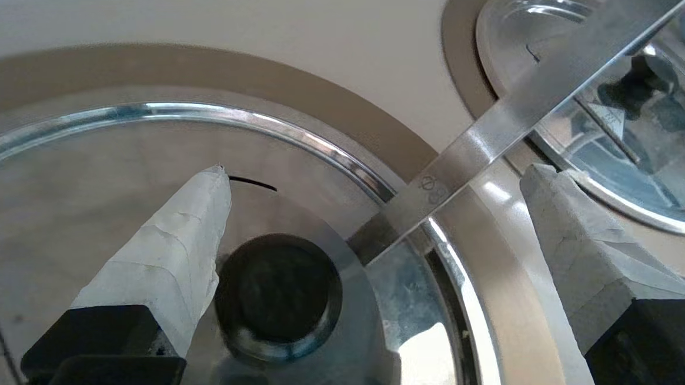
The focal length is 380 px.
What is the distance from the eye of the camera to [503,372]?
167mm

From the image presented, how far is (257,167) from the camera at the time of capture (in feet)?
0.60

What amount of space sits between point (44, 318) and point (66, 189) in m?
0.05

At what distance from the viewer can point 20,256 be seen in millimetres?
137

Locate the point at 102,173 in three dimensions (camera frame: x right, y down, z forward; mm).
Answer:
(-101, -8, 159)

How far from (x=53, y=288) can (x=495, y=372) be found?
0.588ft

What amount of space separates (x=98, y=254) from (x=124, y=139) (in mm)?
53

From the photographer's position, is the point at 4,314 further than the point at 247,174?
No

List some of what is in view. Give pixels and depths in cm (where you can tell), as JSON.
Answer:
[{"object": "black knob", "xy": [277, 290]}, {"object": "lid", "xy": [113, 175], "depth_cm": 16.0}, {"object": "handle", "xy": [495, 129], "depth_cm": 12.7}]

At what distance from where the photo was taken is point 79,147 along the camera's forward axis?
16.0 cm

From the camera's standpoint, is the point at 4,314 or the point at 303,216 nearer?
the point at 4,314

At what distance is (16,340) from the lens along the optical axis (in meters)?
0.12

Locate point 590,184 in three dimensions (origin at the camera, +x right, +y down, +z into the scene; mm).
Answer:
(165, -5, 252)

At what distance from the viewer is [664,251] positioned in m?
0.25

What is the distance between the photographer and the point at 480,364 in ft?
0.54

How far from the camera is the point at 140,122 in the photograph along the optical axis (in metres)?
0.17
